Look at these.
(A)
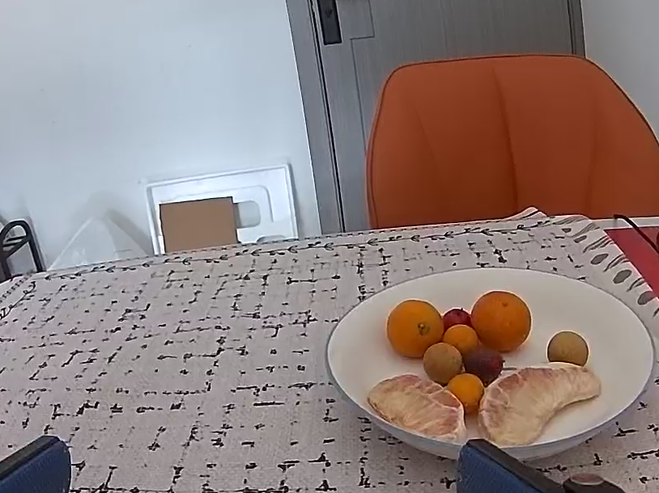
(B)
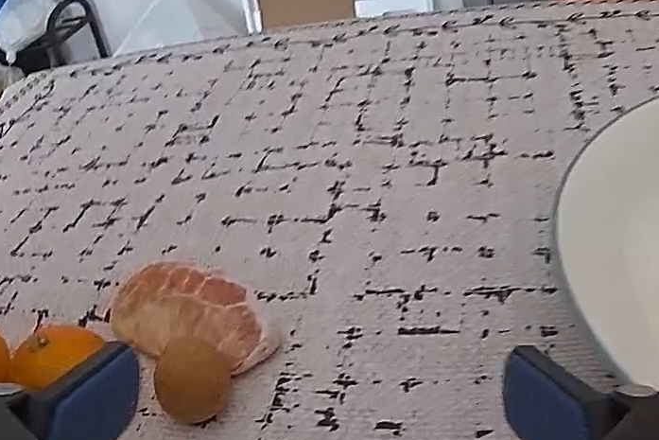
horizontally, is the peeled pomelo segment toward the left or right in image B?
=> Left
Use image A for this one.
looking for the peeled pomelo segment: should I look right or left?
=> Right
